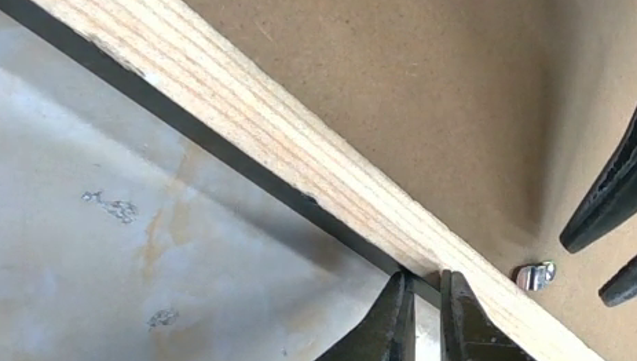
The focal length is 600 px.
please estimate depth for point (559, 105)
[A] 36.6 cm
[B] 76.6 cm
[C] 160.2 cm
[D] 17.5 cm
D
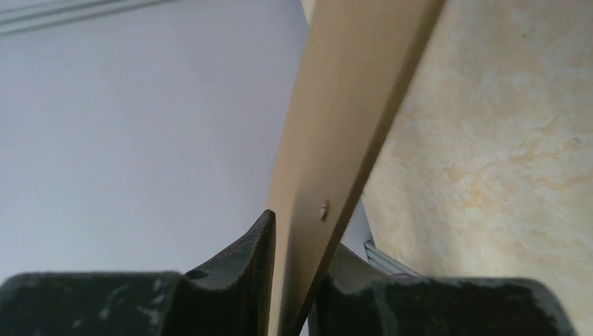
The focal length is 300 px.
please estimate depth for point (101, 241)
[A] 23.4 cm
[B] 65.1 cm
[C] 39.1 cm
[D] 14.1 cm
B
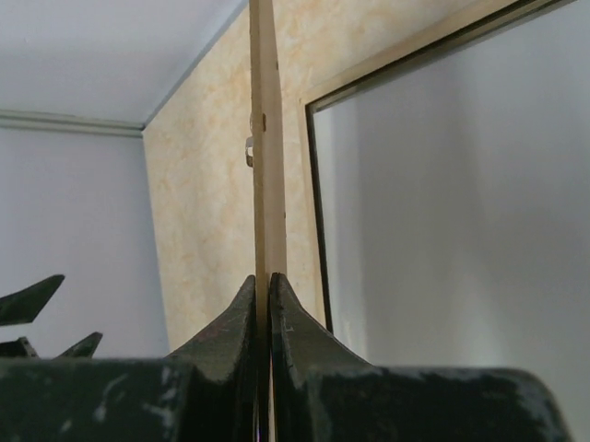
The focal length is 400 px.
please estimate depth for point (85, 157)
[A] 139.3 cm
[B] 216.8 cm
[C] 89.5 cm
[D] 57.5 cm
C
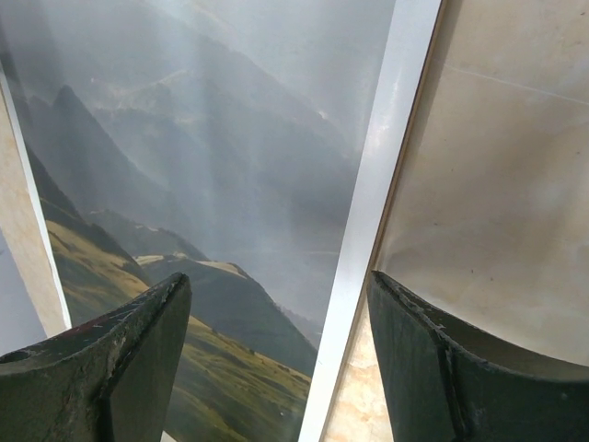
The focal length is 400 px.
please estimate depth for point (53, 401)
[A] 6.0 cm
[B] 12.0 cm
A
